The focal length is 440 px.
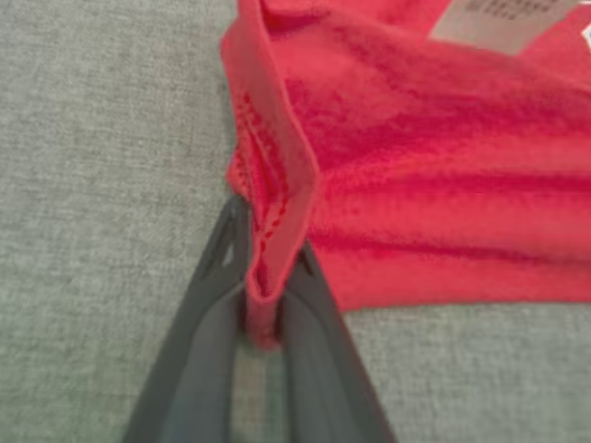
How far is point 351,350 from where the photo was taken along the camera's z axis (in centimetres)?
7.1

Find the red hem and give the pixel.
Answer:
(269,236)

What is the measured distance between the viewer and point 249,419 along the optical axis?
87 millimetres

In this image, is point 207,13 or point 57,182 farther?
point 207,13

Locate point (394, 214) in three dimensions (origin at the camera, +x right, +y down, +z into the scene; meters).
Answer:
(0.023, -0.002, 0.106)

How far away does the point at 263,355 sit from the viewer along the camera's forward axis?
0.300 feet

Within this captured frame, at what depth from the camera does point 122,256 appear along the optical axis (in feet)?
0.301

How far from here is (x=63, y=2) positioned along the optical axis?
0.114m

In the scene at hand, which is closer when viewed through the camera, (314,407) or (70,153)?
(314,407)

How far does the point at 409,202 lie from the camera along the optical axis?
109 mm

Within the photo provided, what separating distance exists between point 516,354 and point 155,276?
0.082m

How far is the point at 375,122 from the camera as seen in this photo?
108 mm

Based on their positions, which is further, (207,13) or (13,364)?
(207,13)

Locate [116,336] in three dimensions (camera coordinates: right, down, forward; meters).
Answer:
(-0.036, 0.023, 0.086)

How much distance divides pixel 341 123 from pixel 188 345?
63 millimetres

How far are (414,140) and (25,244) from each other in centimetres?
9.3

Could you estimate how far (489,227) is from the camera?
111mm

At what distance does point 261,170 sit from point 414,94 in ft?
0.142
